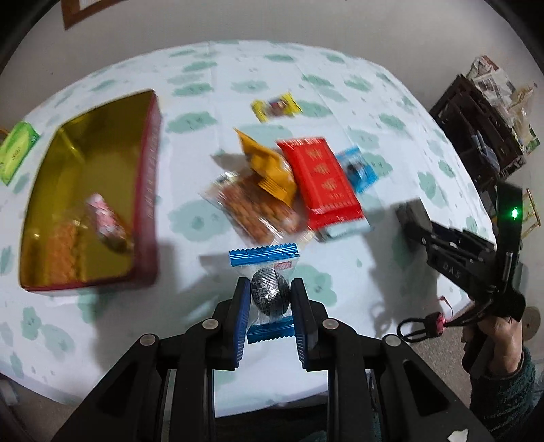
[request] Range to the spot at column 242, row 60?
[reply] Approximately 0.326 m.
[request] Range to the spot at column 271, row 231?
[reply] Approximately 0.182 m.
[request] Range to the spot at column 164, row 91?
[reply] Approximately 0.260 m.
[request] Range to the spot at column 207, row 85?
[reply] Approximately 0.275 m.
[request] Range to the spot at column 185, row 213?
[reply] Approximately 0.194 m.
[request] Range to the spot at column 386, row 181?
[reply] Approximately 0.254 m.
